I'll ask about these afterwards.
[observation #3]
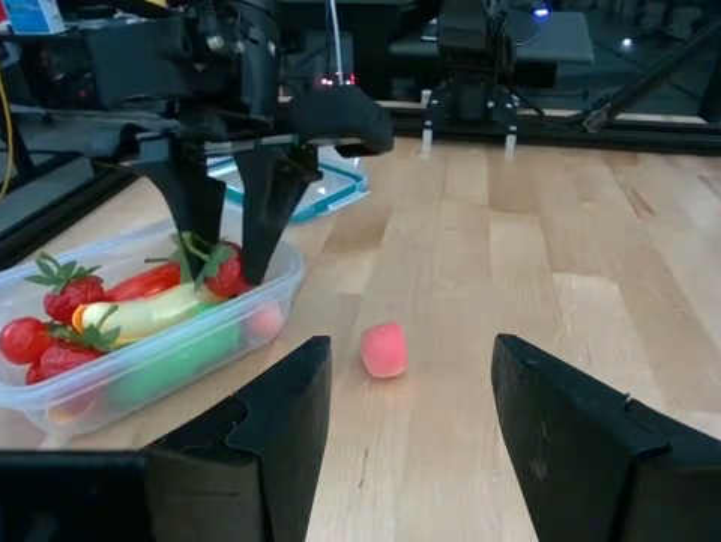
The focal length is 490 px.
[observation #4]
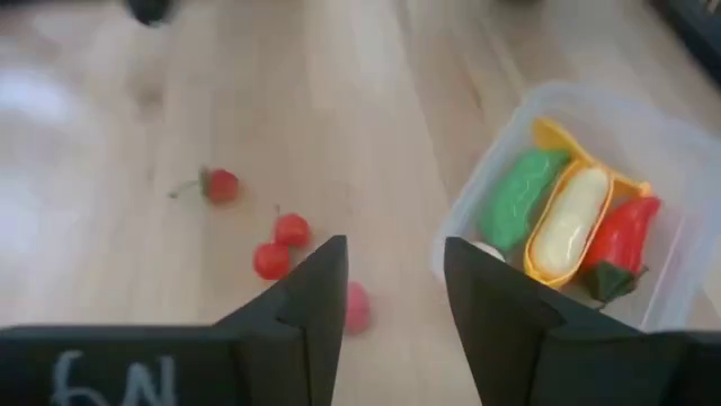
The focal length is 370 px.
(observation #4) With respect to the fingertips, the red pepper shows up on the right side of the frame.
